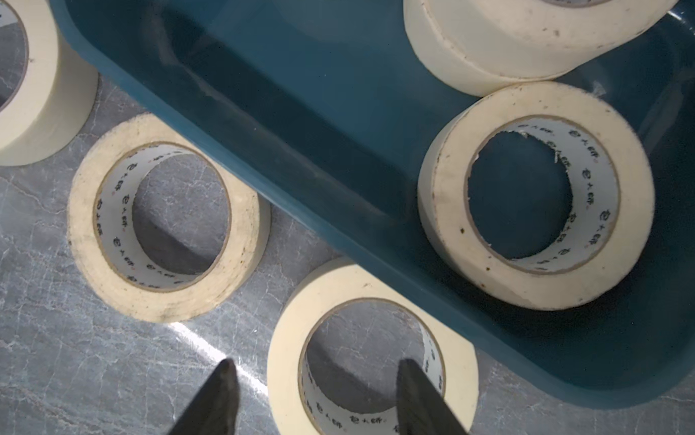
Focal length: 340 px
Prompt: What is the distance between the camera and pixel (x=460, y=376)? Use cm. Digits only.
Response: 20.4

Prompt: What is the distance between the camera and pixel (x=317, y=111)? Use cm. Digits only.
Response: 22.6

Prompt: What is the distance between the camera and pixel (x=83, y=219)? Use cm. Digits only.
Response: 18.6

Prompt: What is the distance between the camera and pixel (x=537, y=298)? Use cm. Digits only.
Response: 19.8

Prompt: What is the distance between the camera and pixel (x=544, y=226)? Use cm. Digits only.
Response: 23.9

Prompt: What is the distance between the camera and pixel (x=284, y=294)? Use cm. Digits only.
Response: 23.2

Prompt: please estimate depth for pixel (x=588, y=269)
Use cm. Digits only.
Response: 19.9

